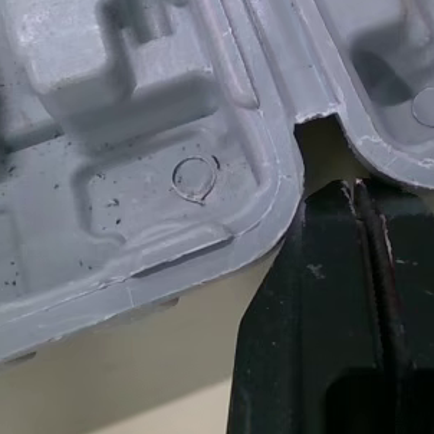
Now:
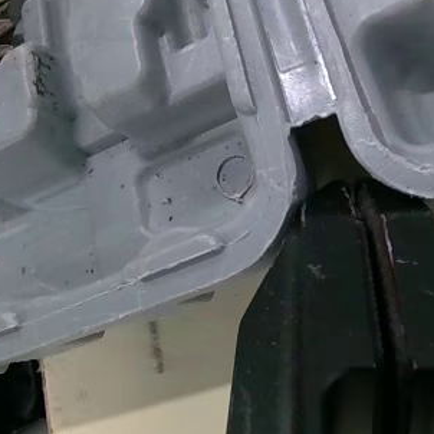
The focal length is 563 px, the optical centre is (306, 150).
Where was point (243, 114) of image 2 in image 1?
moved
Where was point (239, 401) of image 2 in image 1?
on the gripper
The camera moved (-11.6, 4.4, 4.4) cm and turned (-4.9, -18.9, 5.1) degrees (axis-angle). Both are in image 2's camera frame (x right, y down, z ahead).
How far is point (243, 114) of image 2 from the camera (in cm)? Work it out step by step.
Match in image 1: it moved, so can't triangulate
Depth ≈ 9.2 cm
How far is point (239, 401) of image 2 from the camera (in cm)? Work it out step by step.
Match in image 1: it moves with the camera, so can't triangulate
Depth ≈ 5.7 cm
